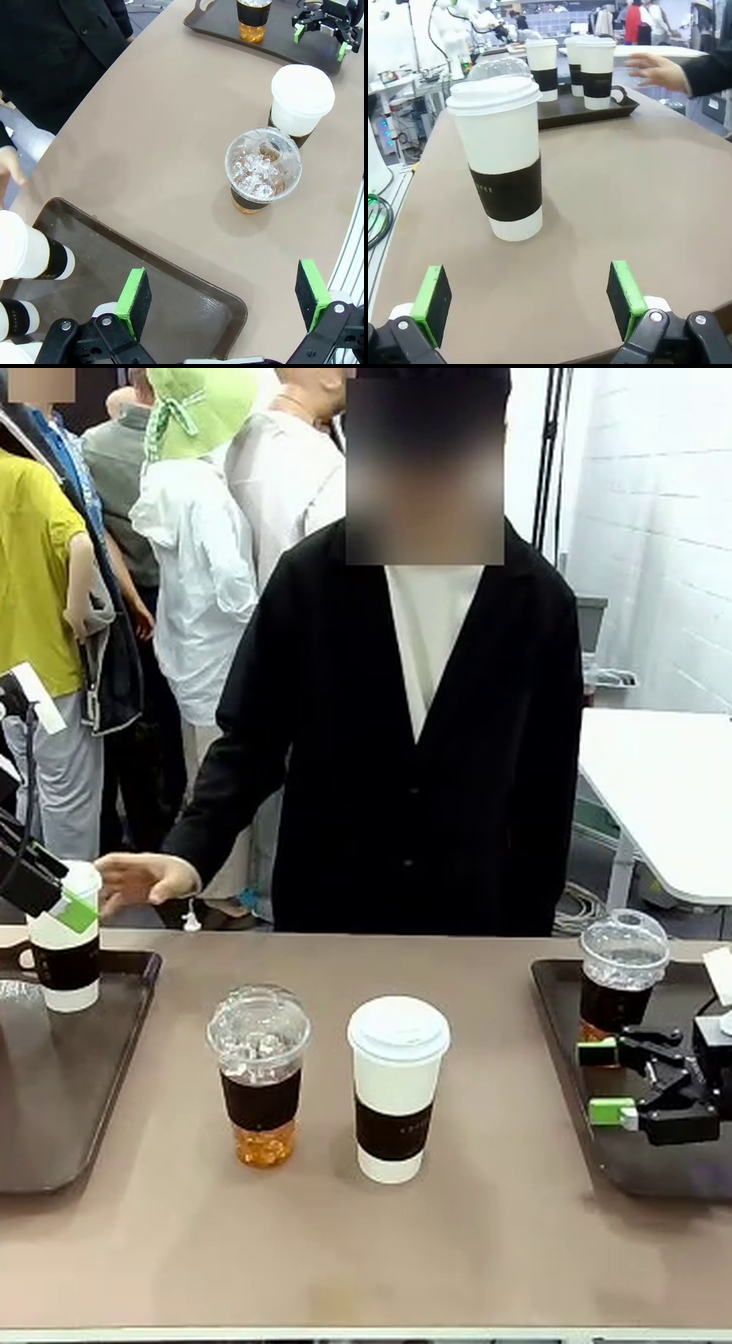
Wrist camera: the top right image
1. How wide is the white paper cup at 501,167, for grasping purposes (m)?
0.072m, roughly.
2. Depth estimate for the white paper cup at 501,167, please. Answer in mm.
It's roughly 260mm from the lens.
